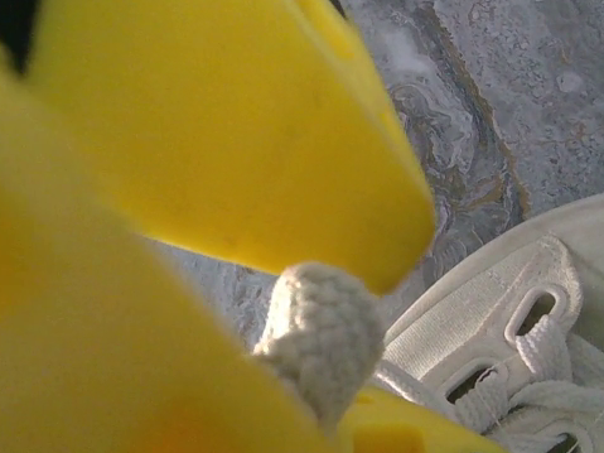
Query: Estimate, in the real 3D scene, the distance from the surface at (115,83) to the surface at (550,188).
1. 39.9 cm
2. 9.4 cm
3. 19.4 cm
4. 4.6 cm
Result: 3. 19.4 cm
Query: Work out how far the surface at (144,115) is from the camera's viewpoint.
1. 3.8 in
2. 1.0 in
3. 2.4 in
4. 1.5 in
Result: 3. 2.4 in
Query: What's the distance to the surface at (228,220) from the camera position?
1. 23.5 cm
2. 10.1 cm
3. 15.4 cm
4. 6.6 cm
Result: 4. 6.6 cm
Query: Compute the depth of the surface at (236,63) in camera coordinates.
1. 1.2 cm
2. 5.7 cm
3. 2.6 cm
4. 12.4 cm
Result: 2. 5.7 cm
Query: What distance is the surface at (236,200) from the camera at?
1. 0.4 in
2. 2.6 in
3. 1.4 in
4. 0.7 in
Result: 2. 2.6 in
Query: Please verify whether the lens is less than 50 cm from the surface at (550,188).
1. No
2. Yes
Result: 2. Yes
